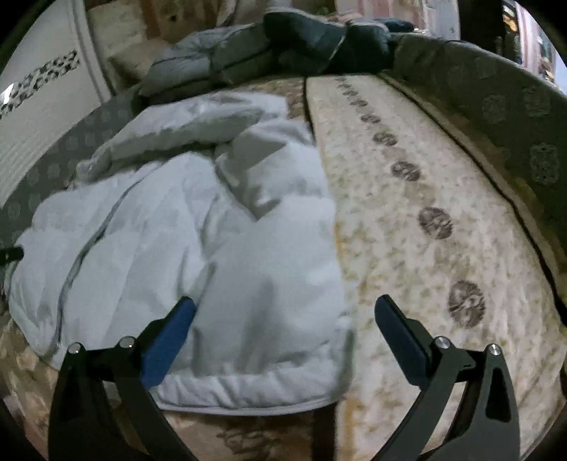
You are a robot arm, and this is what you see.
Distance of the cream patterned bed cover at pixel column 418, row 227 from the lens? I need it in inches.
About 8.2 in.
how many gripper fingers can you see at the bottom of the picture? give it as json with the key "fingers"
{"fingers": 2}
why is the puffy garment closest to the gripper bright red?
it's not red, it's a pale whitish grey
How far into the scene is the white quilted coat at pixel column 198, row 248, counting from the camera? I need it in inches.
Roughly 6.7 in from the viewpoint.
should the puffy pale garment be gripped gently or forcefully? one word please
gently
